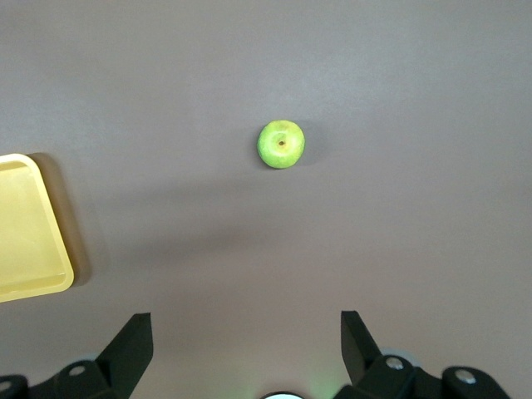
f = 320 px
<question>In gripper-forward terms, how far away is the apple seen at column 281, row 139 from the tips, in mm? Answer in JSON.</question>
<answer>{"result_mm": 358}</answer>
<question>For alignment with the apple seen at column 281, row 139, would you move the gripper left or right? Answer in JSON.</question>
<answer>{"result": "right"}</answer>
